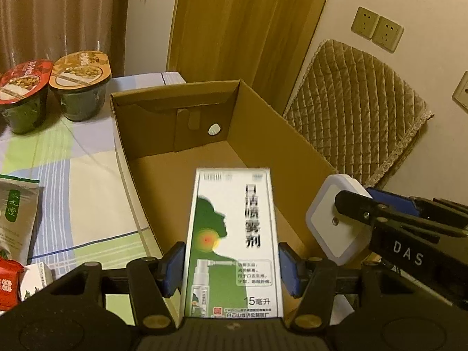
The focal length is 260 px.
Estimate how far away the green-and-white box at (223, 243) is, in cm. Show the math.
True size ~ 5.1 cm
Endpoints: (187, 243), (277, 243)
Size in pixels = 277 - 187 = 90 px
Distance from the camera = focal length * true size / size in pixels = 260 * 5.1 / 90 = 14.7 cm
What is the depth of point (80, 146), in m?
0.405
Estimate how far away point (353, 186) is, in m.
0.190
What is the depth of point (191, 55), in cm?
65.2
